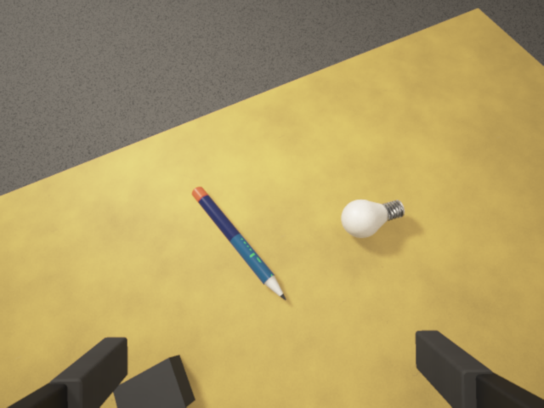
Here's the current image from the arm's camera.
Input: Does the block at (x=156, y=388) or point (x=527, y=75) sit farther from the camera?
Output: point (x=527, y=75)
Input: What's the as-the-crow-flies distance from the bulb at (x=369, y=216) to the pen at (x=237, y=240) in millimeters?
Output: 98
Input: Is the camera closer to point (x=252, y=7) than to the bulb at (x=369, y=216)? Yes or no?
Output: No
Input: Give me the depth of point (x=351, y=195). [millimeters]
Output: 246
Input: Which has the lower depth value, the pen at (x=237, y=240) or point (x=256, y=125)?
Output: pen at (x=237, y=240)
